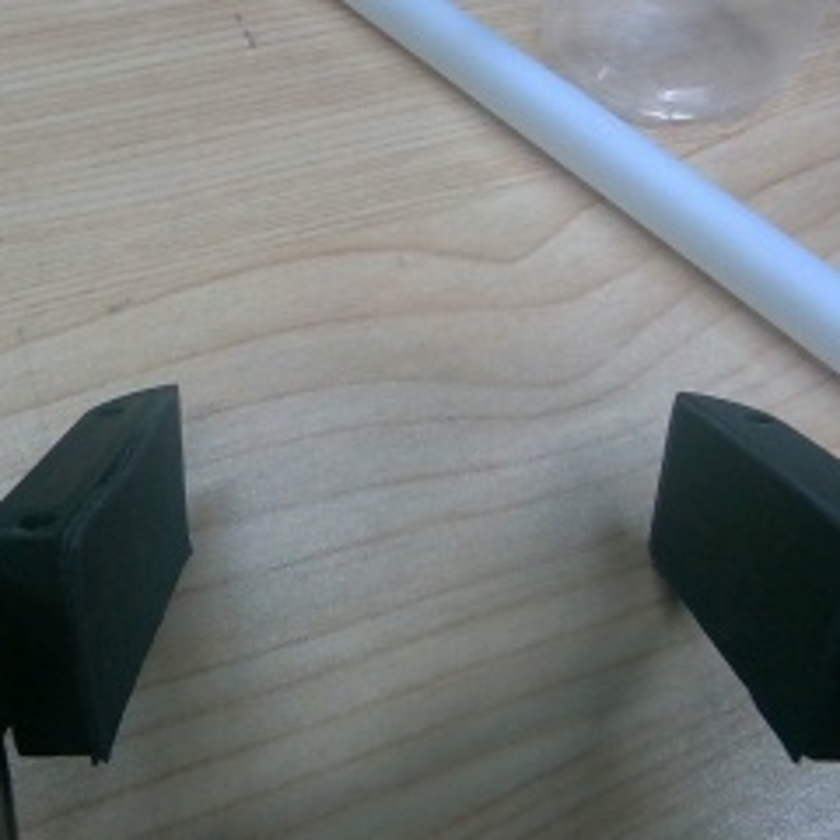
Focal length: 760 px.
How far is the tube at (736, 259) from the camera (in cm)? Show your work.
True span ≈ 1.3 cm
Endpoints: (718, 284), (766, 220)
Apparent span = √((766 − 718)² + (284 − 220)²) = 80 px
Distance from the camera = focal length × true span / apparent span = 760 × 1.3 / 80 = 12.3 cm
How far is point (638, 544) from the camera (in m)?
0.10
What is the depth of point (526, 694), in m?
0.10
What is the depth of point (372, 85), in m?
0.15
